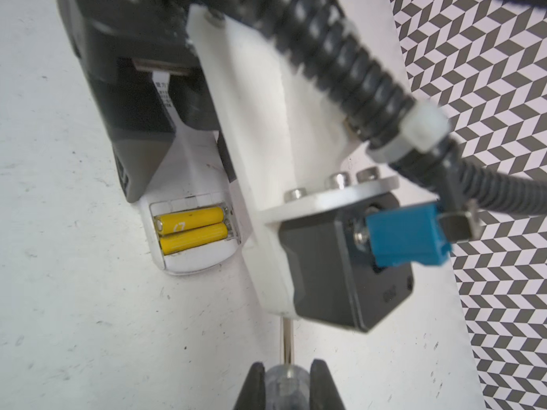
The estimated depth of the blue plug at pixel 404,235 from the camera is 2.6 inches.
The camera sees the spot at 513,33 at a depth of 17.2 inches.
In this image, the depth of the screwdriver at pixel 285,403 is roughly 2.9 inches.
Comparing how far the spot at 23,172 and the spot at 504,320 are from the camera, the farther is the spot at 504,320.
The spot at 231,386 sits 6.7 inches from the camera.
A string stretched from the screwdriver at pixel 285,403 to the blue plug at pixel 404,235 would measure 2.2 inches.
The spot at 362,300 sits 2.7 inches from the camera.
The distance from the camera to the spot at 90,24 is 2.6 inches.
